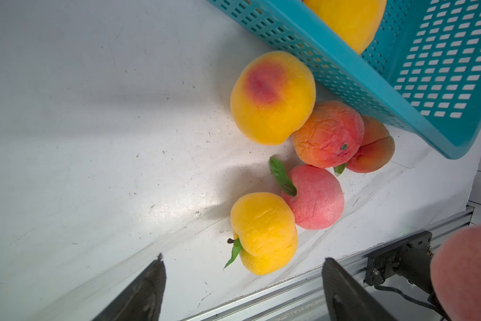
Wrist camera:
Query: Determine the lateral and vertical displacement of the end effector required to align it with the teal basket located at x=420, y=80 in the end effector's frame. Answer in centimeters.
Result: 24.1 centimeters to the right, 6.7 centimeters up
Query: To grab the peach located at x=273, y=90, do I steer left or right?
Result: right
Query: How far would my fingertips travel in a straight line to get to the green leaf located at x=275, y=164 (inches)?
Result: 6.1 inches
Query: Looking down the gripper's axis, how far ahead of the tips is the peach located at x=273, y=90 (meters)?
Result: 0.090 meters
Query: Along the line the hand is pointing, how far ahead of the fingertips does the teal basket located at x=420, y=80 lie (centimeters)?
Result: 19.9 centimeters
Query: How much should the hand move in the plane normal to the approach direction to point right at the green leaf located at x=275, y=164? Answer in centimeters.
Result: 4.9 centimeters to the right, 2.2 centimeters down
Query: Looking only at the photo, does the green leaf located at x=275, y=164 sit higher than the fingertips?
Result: yes
